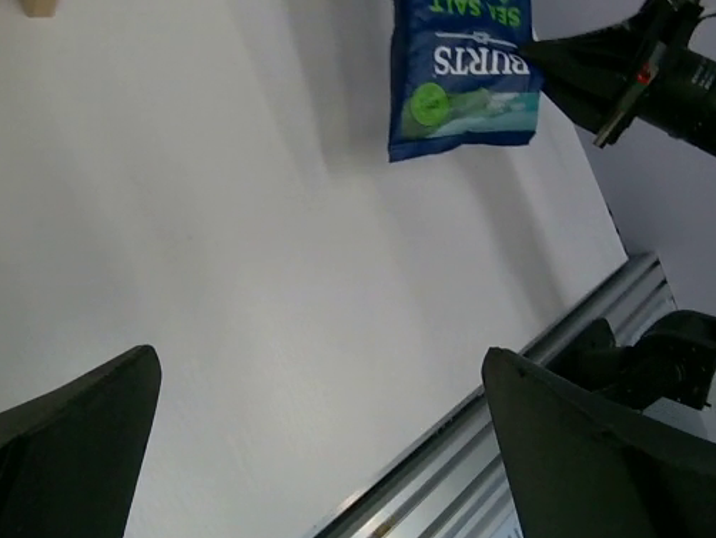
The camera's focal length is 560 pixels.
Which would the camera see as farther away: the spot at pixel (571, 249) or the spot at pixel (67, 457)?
The spot at pixel (571, 249).
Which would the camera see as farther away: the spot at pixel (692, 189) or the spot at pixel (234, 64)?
The spot at pixel (692, 189).
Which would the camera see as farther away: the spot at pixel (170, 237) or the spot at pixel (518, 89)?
The spot at pixel (518, 89).
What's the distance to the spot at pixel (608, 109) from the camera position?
~43.1 centimetres.
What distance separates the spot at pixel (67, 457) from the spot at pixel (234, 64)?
~38.0 centimetres.
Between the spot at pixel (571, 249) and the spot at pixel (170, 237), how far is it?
~48.5 centimetres.
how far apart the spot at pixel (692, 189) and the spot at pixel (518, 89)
~45.5 centimetres.
